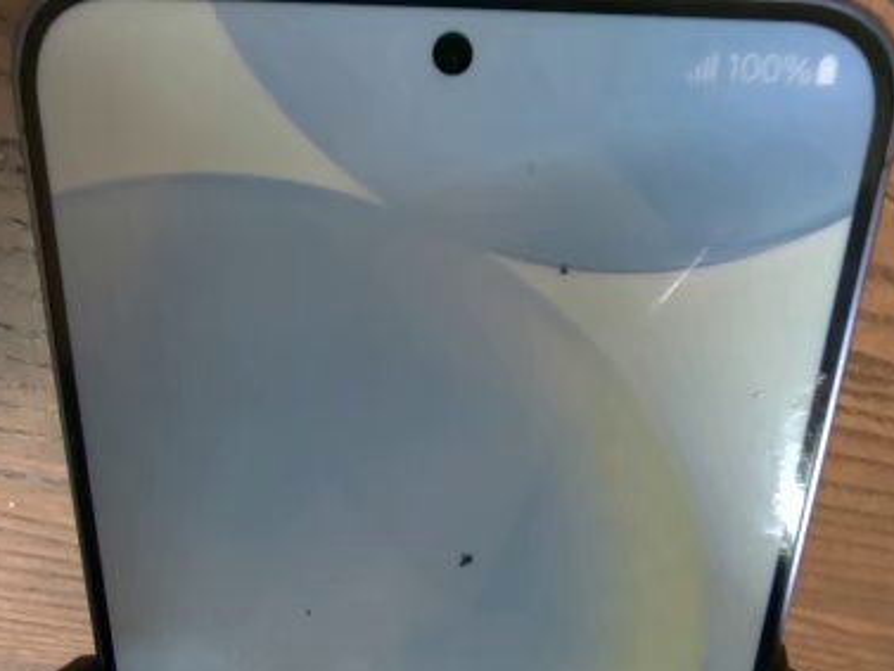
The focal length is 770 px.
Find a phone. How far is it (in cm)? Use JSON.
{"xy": [456, 238], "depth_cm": 6.9}
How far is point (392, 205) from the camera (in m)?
0.068
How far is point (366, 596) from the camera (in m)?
0.082
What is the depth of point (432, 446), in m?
0.076
